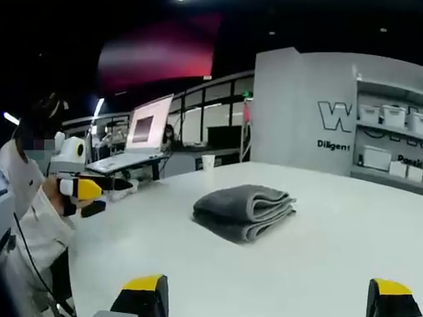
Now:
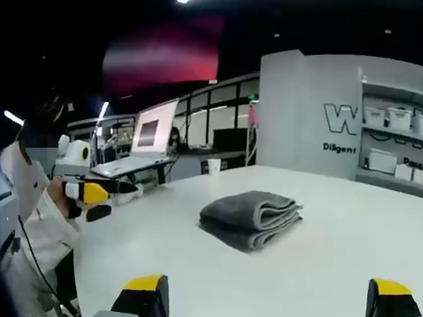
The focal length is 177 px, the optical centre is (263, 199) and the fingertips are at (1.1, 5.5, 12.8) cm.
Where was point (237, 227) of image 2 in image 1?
[231, 219]
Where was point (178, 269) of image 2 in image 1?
[174, 265]
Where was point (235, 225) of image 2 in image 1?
[229, 217]
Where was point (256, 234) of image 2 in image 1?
[249, 226]
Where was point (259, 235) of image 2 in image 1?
[252, 227]
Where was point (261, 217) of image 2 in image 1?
[254, 208]
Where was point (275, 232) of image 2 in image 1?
[269, 224]
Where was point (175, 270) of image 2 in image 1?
[171, 267]
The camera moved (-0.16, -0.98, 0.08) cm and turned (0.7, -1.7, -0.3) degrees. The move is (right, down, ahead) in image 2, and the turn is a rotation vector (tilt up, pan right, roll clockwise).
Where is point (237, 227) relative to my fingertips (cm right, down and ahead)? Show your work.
In image 1: (231, 219)
Lens distortion: small
With the camera's turn undone = (231, 219) rotated by (-0.7, 1.7, 0.3) degrees = (236, 221)
Parallax in y = 221 - 227 = -6 px, too small to triangulate
Estimated depth ~ 33.0 cm
Right of the camera = (x - centre x) * depth / focal length = (237 - 263) * 33.0 / 177 = -4.8 cm
Down from the camera = (y - centre y) * depth / focal length = (227 - 199) * 33.0 / 177 = 5.2 cm
Offset = (right, down, depth) - fingertips = (-4.8, 5.2, 33.0) - (1.1, 5.5, 12.8) = (-5.9, -0.3, 20.2) cm
Between the fingers? no
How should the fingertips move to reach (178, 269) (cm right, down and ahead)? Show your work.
In image 1: (174, 265)
Lens distortion: too large to triangulate
Estimated depth ~ 24.9 cm
Right of the camera ~ -13.7 cm
Down from the camera ~ 11.3 cm
Offset = (right, down, depth) - fingertips = (-13.7, 11.3, 24.9) - (1.1, 5.5, 12.8) = (-14.8, 5.8, 12.1) cm
Between the fingers? no
